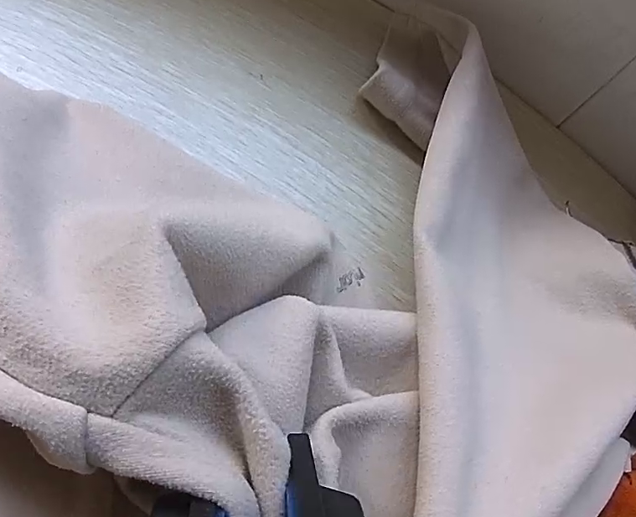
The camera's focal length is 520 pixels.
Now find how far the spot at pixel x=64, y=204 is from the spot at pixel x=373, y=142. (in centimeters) 14.9 cm
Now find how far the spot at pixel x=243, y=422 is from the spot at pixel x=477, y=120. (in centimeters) 18.5 cm
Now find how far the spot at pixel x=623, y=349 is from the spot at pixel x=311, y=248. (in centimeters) 15.0 cm
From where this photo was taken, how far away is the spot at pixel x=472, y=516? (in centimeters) 15.3 cm
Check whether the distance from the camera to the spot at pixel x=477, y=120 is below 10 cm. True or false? False
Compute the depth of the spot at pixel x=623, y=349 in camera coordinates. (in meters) 0.202 m
